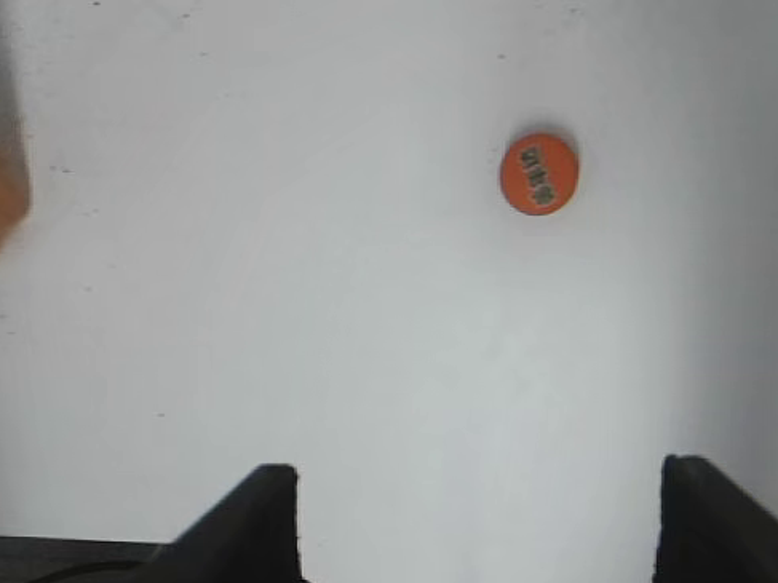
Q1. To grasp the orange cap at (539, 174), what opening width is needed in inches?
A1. 1.1 in

